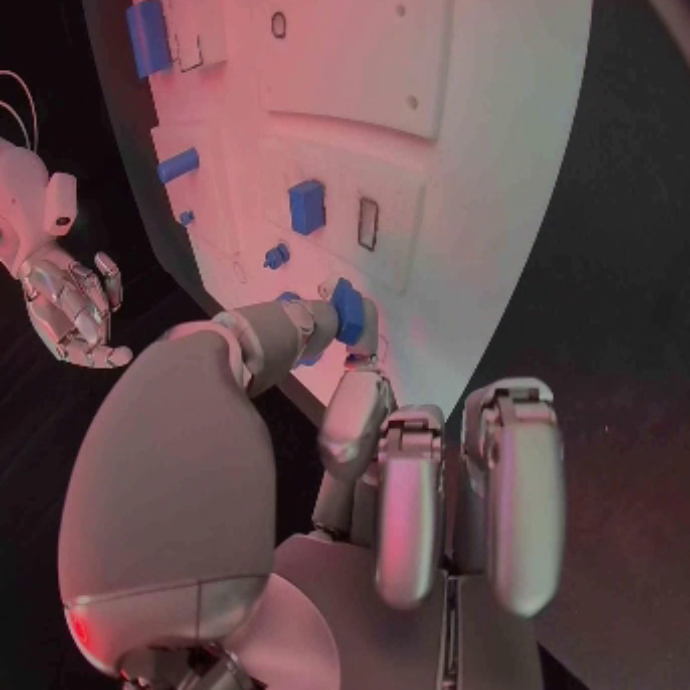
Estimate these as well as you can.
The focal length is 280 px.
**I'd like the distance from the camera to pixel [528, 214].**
0.102m.

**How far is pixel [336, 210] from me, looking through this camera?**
0.158m.

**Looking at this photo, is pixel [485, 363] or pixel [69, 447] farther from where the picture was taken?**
Pixel [69, 447].

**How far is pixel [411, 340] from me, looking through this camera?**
0.182m.

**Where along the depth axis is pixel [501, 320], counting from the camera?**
0.135m.

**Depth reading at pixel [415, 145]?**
0.119m.

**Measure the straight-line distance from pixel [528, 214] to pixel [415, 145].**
0.056m.

